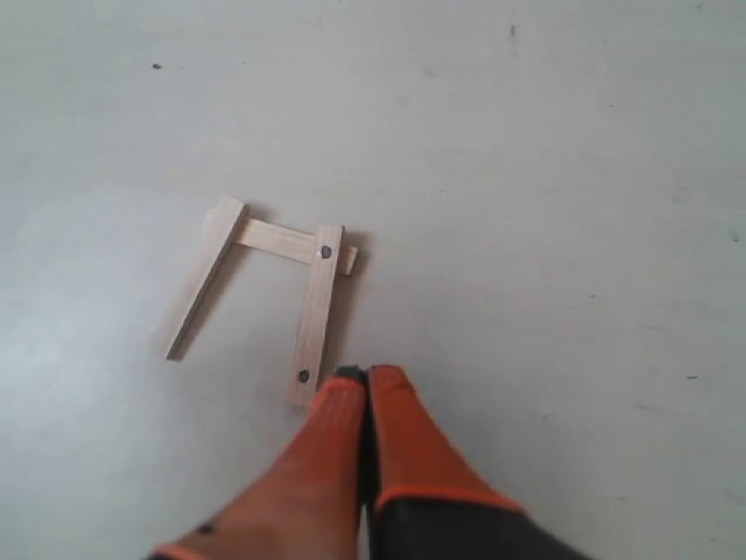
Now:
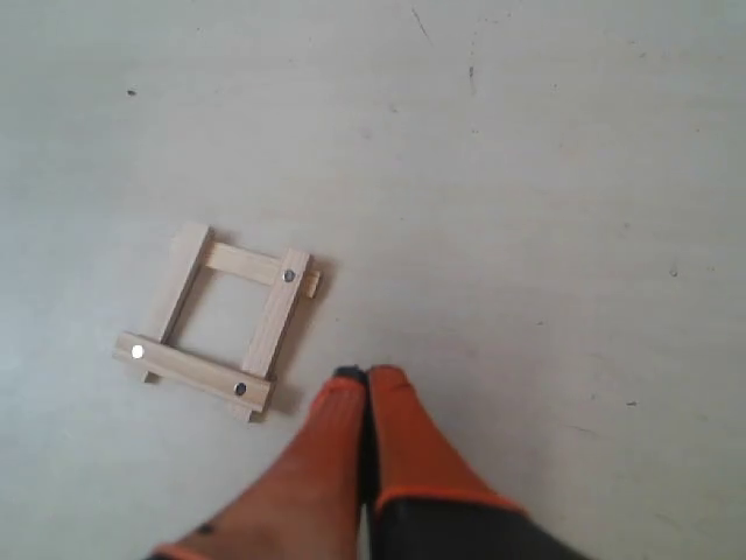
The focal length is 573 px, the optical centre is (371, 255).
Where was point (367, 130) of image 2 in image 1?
[402, 97]
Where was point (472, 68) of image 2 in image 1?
[513, 27]
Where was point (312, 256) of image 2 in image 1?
[345, 229]
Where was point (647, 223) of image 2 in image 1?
[707, 188]
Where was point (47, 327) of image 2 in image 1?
[82, 308]
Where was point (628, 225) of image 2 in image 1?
[686, 191]
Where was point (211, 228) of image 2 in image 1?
[246, 205]
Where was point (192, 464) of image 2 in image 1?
[235, 445]
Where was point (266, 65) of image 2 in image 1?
[293, 32]
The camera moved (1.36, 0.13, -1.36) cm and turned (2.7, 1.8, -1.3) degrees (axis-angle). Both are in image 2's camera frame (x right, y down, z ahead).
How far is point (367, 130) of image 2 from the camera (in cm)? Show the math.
In image 1: (402, 97)
Lens distortion: small
With the camera's turn undone = (402, 97) rotated by (-2.7, -1.8, 1.3) degrees = (387, 126)
Shift in x = 387 - 367 = 20 px
Pixels from centre = 387 - 371 = 16 px
Depth = (focal length · move right - pixels from centre · move ahead) / shift = (573 · 1.36 - 16 · (-1.36)) / 20 = (779.28 - (-21.76)) / 20 = 801.04 / 20 = 40.1 cm
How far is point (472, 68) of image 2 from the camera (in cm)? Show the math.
In image 1: (513, 27)
Lens distortion: small
With the camera's turn undone = (513, 27) rotated by (-2.7, -1.8, 1.3) degrees = (496, 62)
Shift in x = 496 - 472 = 24 px
Pixels from centre = 496 - 371 = 125 px
Depth = (focal length · move right - pixels from centre · move ahead) / shift = (573 · 1.36 - 125 · (-1.36)) / 24 = (779.28 - (-170)) / 24 = 949.28 / 24 = 39.6 cm
